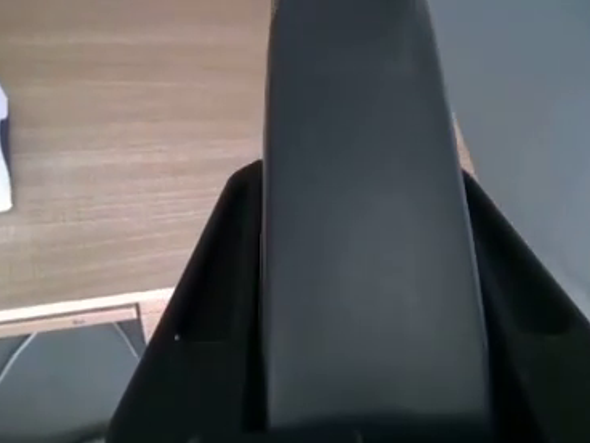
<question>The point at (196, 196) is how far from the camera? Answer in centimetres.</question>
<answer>Approx. 45.3 cm</answer>
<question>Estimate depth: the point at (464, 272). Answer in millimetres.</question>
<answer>Approx. 79 mm</answer>
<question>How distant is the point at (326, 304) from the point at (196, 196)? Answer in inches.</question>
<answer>Approx. 15.3 in</answer>
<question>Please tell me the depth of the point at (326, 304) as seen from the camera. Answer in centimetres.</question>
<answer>Approx. 7.7 cm</answer>
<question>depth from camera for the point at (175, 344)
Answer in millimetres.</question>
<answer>Approx. 79 mm</answer>
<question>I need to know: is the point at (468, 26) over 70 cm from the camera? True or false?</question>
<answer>True</answer>
